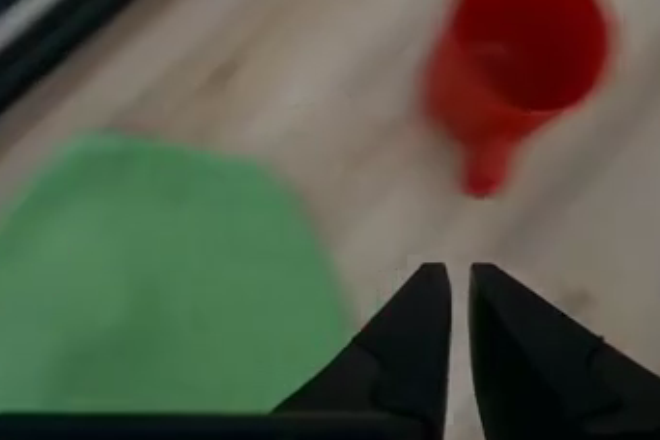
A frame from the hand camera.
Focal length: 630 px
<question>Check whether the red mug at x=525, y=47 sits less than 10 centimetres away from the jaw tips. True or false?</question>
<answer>False.</answer>
